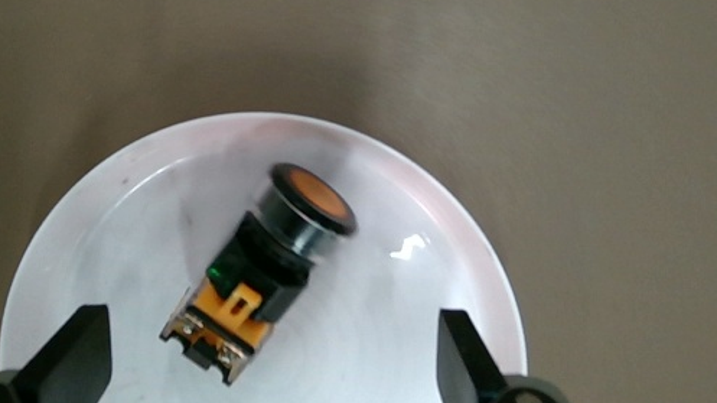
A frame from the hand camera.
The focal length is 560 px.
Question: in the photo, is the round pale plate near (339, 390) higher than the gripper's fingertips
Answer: No.

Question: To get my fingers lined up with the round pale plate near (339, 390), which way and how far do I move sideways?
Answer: 20 millimeters to the right.

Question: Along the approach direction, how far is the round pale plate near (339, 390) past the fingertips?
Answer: 42 millimeters.

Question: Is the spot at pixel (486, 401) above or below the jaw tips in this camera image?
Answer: Below.

